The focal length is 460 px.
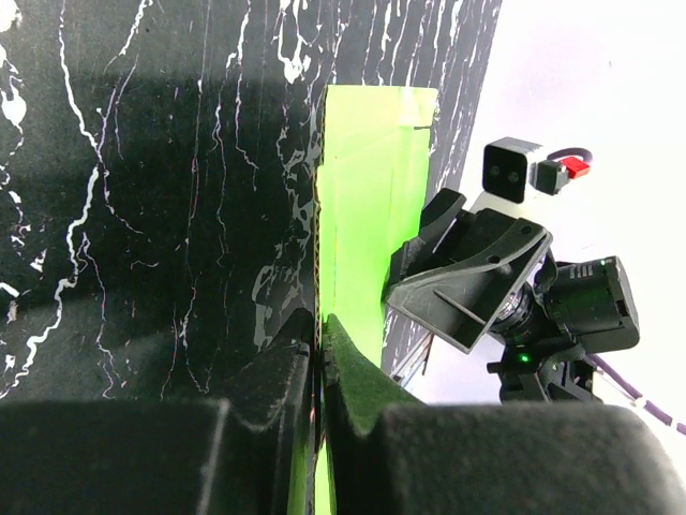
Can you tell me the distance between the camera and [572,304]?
1.214 feet

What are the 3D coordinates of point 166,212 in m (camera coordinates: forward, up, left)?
(0.169, 0.016, 0.065)

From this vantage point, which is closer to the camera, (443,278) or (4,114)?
(4,114)

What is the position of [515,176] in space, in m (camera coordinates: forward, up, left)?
(0.359, 0.062, -0.131)

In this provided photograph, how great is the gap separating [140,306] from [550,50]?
694mm

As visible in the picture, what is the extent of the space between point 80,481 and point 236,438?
0.011 m

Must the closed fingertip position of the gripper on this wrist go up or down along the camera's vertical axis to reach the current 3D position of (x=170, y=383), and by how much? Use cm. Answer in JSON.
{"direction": "down", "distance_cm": 3.5}

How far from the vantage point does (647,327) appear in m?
0.682

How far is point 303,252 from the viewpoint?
0.932 ft

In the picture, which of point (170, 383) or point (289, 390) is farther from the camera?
point (170, 383)

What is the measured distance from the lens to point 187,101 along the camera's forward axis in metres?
0.164

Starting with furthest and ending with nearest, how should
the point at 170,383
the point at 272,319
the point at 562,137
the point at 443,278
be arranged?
1. the point at 562,137
2. the point at 443,278
3. the point at 272,319
4. the point at 170,383

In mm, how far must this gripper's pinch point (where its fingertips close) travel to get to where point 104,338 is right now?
74

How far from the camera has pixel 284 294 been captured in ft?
0.893

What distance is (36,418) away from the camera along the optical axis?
31 millimetres

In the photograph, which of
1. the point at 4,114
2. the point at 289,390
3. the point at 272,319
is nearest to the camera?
the point at 289,390

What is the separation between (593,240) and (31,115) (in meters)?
0.728

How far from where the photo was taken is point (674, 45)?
2.008 ft

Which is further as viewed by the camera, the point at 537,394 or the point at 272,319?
the point at 537,394

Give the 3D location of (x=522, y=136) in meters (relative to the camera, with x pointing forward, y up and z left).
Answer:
(0.703, 0.180, -0.267)

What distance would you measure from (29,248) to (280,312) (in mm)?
163

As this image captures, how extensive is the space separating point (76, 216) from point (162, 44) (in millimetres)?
62

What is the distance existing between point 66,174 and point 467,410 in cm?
13.4

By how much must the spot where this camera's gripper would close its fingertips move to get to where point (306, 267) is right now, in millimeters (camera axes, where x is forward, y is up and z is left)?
(143, 13, 14)

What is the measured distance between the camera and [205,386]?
0.221 meters

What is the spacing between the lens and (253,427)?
0.042 metres

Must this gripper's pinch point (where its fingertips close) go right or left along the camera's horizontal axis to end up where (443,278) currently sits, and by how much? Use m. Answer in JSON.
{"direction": "right", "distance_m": 0.072}
